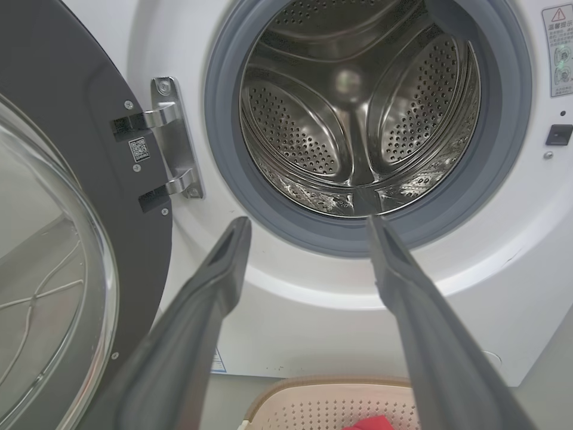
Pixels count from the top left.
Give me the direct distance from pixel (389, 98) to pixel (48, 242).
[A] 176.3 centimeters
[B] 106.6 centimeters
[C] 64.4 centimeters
C
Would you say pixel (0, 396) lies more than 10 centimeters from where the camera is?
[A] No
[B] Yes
B
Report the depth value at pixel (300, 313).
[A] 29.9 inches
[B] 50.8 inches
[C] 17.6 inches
C
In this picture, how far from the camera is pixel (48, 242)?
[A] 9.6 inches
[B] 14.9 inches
A
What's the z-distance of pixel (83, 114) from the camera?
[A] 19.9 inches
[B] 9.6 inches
B
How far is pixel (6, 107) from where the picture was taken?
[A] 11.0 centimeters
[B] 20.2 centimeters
B
